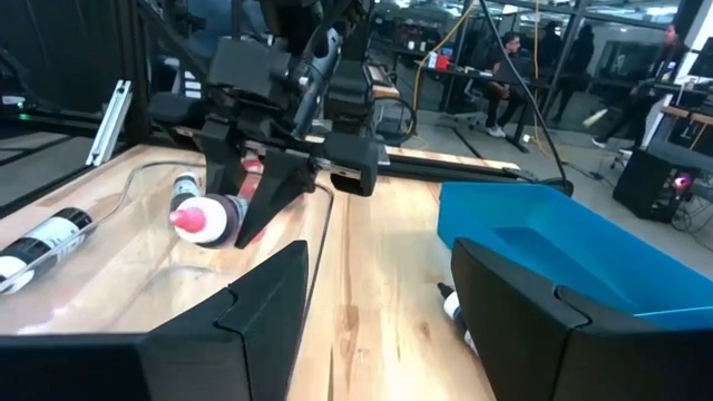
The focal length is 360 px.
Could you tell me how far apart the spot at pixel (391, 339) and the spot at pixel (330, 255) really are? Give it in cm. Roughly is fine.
13

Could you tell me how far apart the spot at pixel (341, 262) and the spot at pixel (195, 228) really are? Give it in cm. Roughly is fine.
22

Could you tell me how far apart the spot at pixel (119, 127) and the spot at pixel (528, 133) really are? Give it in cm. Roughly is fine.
468

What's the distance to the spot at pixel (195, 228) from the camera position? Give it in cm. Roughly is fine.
21

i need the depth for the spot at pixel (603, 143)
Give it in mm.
4403

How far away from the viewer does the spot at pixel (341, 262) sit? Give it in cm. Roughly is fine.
40

